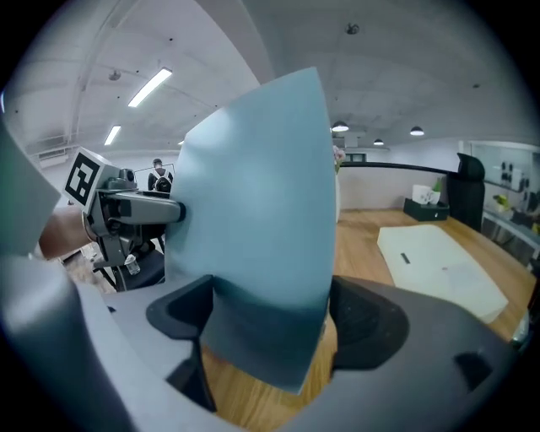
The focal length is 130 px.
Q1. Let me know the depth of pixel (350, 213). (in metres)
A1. 0.603 m

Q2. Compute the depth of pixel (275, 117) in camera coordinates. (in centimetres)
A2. 7.2 cm

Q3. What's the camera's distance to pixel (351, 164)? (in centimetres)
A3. 58.4 cm

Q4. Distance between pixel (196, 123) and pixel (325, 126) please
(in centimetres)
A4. 600.8 cm

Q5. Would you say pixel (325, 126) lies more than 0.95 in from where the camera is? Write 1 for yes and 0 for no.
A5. 1

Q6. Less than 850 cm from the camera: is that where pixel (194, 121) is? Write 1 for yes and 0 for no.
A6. 1

